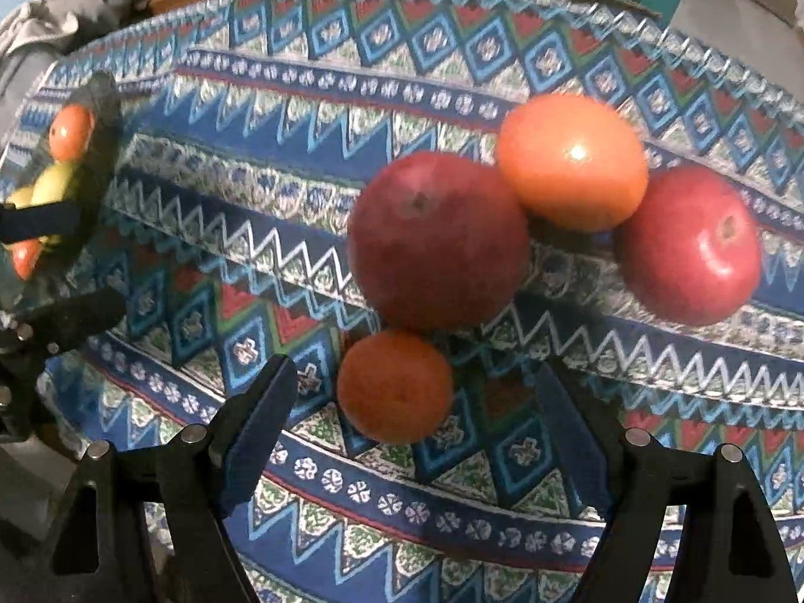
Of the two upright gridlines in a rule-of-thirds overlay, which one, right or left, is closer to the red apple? right
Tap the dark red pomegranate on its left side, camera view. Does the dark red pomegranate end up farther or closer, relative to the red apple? closer
